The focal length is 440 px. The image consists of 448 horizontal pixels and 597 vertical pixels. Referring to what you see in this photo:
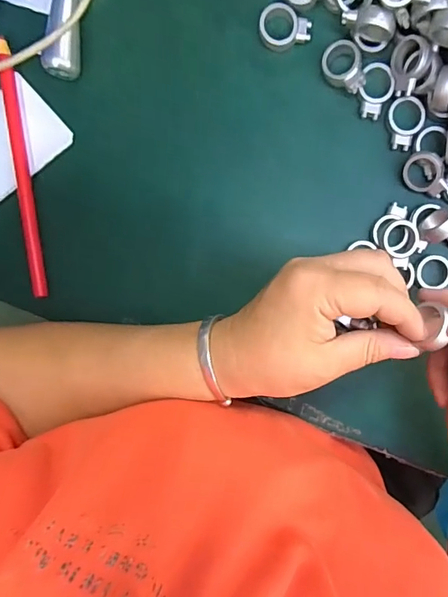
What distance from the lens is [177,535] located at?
0.171m

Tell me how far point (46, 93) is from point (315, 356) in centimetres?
26.5

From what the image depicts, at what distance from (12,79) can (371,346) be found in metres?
0.298

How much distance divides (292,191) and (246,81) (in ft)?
0.262

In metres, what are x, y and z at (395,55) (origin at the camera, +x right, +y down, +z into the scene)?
(0.116, -0.160, 0.290)

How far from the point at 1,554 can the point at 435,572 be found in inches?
8.35

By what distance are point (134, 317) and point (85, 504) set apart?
18.6cm

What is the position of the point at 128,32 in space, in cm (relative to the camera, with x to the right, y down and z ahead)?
(-6.1, -18.0, 33.4)

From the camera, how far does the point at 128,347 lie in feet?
0.846

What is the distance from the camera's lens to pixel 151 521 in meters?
0.170

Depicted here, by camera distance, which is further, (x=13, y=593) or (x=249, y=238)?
(x=249, y=238)

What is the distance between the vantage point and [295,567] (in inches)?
7.50

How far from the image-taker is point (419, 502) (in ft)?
1.330

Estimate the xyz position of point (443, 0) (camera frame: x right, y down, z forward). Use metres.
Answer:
(0.133, -0.177, 0.260)

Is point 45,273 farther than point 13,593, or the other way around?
point 45,273

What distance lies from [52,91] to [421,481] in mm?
478

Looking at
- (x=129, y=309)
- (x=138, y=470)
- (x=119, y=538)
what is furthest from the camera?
(x=129, y=309)

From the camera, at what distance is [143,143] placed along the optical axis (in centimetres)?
33.5

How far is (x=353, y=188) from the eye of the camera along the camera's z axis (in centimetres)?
31.5

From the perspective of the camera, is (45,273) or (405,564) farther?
(45,273)

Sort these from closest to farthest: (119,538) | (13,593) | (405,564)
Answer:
(13,593), (119,538), (405,564)

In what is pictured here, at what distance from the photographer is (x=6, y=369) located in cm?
26.3

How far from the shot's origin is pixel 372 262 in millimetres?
220
